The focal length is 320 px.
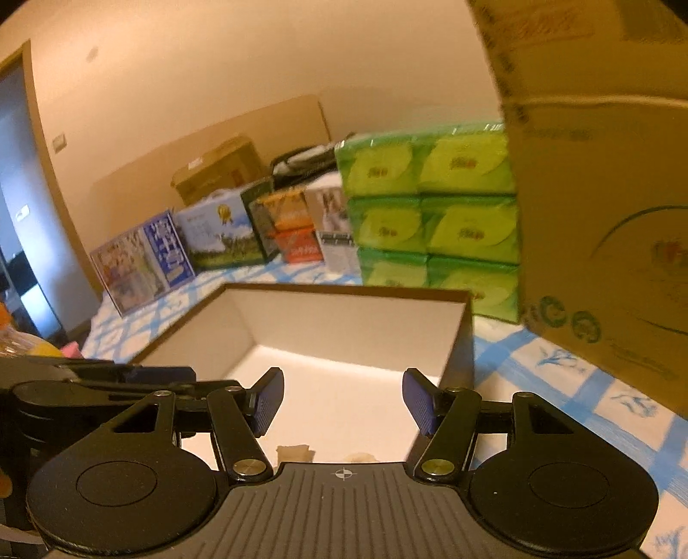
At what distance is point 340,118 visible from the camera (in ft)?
4.933

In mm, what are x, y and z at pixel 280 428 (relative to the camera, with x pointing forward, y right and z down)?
(338, -72, 150)

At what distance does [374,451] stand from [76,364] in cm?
26.6

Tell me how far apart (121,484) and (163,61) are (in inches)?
76.80

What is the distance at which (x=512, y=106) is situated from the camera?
232 millimetres

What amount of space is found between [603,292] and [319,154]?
4.344 ft

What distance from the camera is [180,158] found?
4.528 feet

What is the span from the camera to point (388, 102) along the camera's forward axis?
3.731ft

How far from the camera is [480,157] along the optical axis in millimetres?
313

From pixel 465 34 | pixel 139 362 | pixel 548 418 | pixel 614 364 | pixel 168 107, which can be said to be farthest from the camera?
pixel 168 107

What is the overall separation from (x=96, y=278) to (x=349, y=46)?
176.4cm

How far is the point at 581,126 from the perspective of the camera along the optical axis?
0.586 feet

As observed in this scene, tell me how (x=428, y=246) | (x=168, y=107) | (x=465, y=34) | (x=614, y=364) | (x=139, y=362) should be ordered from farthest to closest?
1. (x=168, y=107)
2. (x=465, y=34)
3. (x=428, y=246)
4. (x=139, y=362)
5. (x=614, y=364)

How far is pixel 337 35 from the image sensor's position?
3.705 feet

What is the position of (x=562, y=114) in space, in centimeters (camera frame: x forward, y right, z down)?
(18.9, 18.1, -15.2)

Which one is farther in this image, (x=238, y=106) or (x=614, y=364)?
(x=238, y=106)

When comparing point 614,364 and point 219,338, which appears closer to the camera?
point 614,364

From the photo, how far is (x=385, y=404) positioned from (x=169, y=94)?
70.47 inches

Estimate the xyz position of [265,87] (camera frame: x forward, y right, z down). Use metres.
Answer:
(1.469, -0.432, -1.155)

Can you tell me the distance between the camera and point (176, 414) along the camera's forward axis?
84 millimetres

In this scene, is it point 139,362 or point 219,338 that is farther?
point 219,338

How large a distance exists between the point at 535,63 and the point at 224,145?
4.863ft

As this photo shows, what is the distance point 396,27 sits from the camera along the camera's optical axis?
853mm
